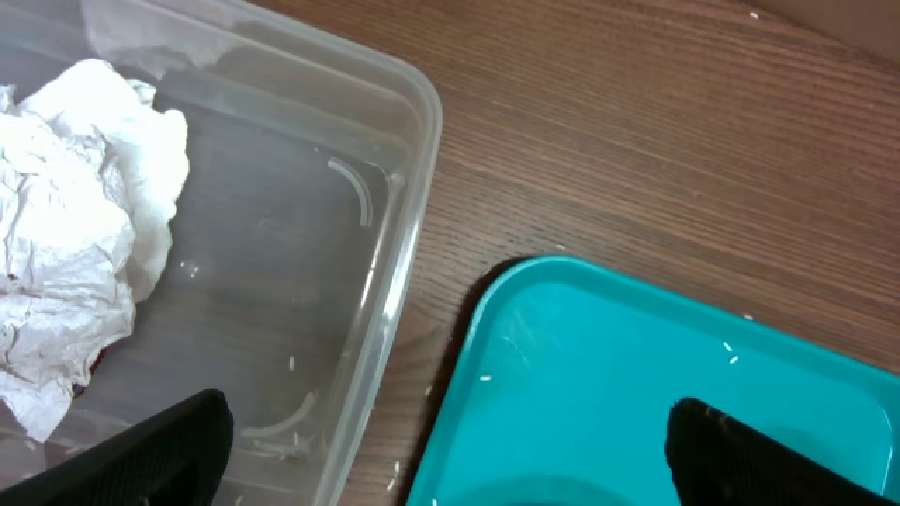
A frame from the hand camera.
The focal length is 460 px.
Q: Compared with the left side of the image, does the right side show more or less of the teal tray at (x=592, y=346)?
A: more
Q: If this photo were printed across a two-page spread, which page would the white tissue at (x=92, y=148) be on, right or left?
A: left
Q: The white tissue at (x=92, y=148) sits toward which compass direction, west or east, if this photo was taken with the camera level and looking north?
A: west
